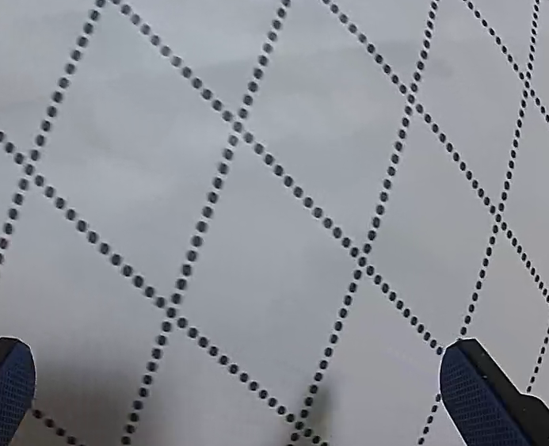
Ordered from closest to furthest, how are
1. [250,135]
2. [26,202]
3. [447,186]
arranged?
[26,202] → [250,135] → [447,186]

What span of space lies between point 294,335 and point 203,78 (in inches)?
3.53

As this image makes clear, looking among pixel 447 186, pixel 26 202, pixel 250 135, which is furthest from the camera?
pixel 447 186

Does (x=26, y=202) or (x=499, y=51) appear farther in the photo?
(x=499, y=51)

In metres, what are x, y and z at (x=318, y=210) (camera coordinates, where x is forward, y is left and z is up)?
(0.163, -0.015, 0.004)

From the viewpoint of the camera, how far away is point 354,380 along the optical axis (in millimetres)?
170

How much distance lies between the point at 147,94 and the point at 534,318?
0.19 meters

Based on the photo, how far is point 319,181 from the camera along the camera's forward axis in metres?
0.16

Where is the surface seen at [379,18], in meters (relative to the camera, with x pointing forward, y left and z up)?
(0.167, -0.040, 0.075)

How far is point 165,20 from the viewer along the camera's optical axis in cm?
14.5

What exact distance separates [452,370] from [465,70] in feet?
0.40

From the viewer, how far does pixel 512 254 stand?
19.1 centimetres

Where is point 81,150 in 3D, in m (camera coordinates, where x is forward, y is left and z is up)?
(0.139, 0.058, 0.022)

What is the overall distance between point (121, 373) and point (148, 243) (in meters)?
0.04

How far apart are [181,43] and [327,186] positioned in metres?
0.07

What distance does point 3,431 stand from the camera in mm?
87

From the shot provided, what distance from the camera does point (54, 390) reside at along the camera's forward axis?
13.9 centimetres

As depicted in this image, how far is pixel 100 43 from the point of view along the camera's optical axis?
13.9 centimetres

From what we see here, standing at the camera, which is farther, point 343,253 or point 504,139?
point 504,139

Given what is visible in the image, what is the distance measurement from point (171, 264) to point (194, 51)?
68 millimetres

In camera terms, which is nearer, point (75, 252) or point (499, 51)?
point (75, 252)

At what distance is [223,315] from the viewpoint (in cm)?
15.4

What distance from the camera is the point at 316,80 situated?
0.16 metres
